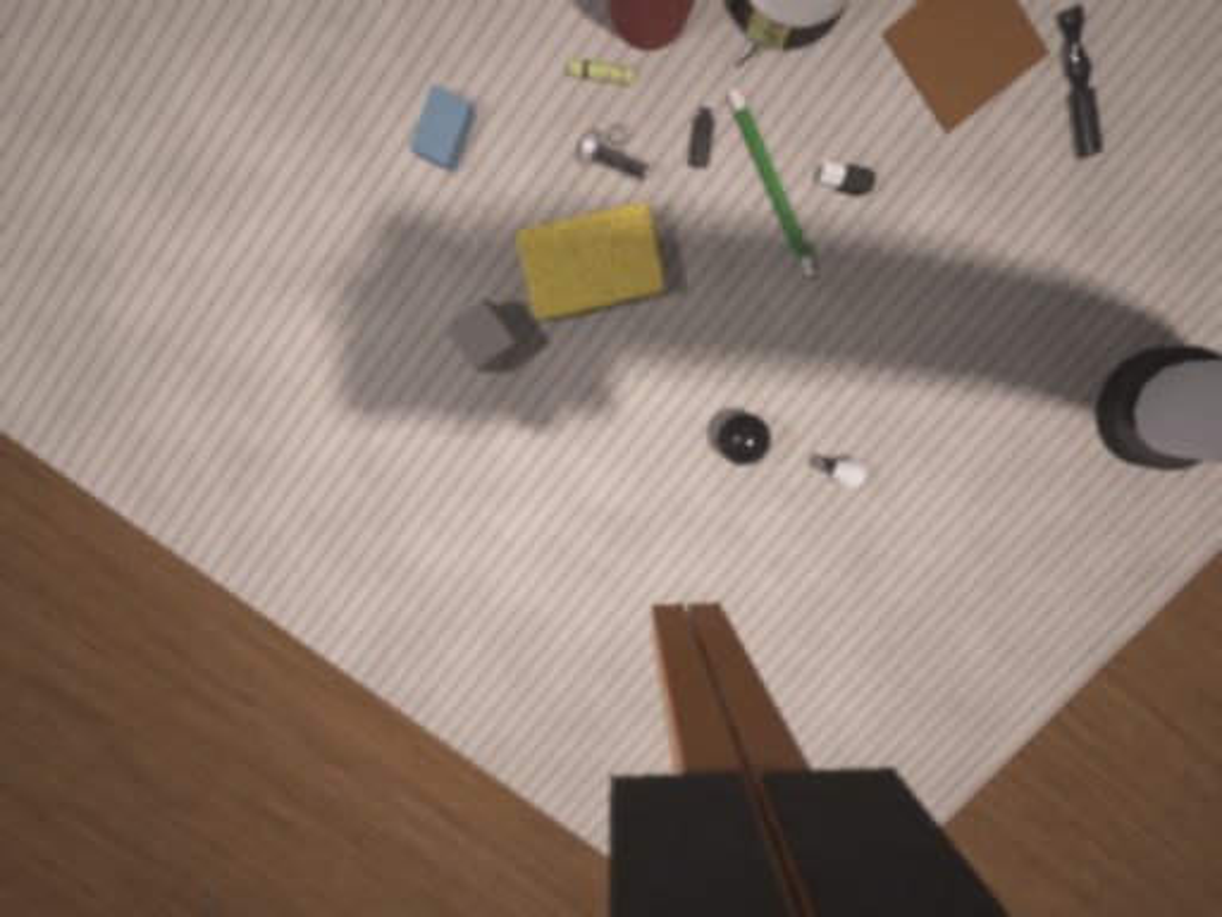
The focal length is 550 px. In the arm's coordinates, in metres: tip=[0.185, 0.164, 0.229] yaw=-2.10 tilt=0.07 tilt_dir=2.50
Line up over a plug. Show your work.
Plug: pixel (702, 139)
Spot straight below the gripper: (641, 463)
Gap right in the picture ≈ 0.049 m
Gap up in the picture ≈ 0.226 m
Picture right, in the arm's axes = (cos(yaw), sin(yaw)) = (cos(-2.10), sin(-2.10)) = (-0.505, -0.863)
Picture up, in the arm's axes = (-sin(yaw), cos(yaw)) = (0.863, -0.505)
Move = gap right × picture right + gap up × picture up = 0.049 × (-0.505, -0.863) + 0.226 × (0.863, -0.505) = (0.170, -0.156) m
Goal = tip + move = (0.185, 0.164) + (0.170, -0.156) = (0.355, 0.008) m
Length of the move = √(0.170² + (-0.156)²) = 0.231 m
Already lined up (within 0.02 m)? 0.231 ≥ 0.02, so no
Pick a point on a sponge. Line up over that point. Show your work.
Sponge: pixel (590, 261)
Spot straight below the gripper: (641, 463)
Gap right in the picture ≈ -0.031 m
Gap up in the picture ≈ 0.145 m
Picture right, in the arm's axes = (cos(yaw), sin(yaw)) = (cos(-2.10), sin(-2.10)) = (-0.505, -0.863)
Picture up, in the arm's axes = (-sin(yaw), cos(yaw)) = (0.863, -0.505)
Move = gap right × picture right + gap up × picture up = -0.031 × (-0.505, -0.863) + 0.145 × (0.863, -0.505) = (0.141, -0.046) m
Goal = tip + move = (0.185, 0.164) + (0.141, -0.046) = (0.326, 0.118) m
Length of the move = √(0.141² + (-0.046)²) = 0.148 m
Already lined up (within 0.02 m)? 0.148 ≥ 0.02, so no
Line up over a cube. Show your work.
Cube: pixel (483, 335)
Spot straight below the gripper: (641, 463)
Gap right in the picture ≈ -0.106 m
Gap up in the picture ≈ 0.098 m
Picture right, in the arm's axes = (cos(yaw), sin(yaw)) = (cos(-2.10), sin(-2.10)) = (-0.505, -0.863)
Picture up, in the arm's axes = (-sin(yaw), cos(yaw)) = (0.863, -0.505)
Move = gap right × picture right + gap up × picture up = -0.106 × (-0.505, -0.863) + 0.098 × (0.863, -0.505) = (0.138, 0.042) m
Goal = tip + move = (0.185, 0.164) + (0.138, 0.042) = (0.323, 0.206) m
Length of the move = √(0.138² + 0.042²) = 0.144 m
Already lined up (within 0.02 m)? 0.144 ≥ 0.02, so no
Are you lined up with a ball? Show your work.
Ball: pixel (743, 438)
Spot straight below the gripper: (641, 463)
Gap right in the picture ≈ 0.069 m
Gap up in the picture ≈ 0.022 m
Picture right, in the arm's axes = (cos(yaw), sin(yaw)) = (cos(-2.10), sin(-2.10)) = (-0.505, -0.863)
Picture up, in the arm's axes = (-sin(yaw), cos(yaw)) = (0.863, -0.505)
Move = gap right × picture right + gap up × picture up = 0.069 × (-0.505, -0.863) + 0.022 × (0.863, -0.505) = (-0.016, -0.071) m
Goal = tip + move = (0.185, 0.164) + (-0.016, -0.071) = (0.169, 0.093) m
Length of the move = √((-0.016)² + (-0.071)²) = 0.073 m
Lined up (within 0.02 m)? 0.073 ≥ 0.02, so no
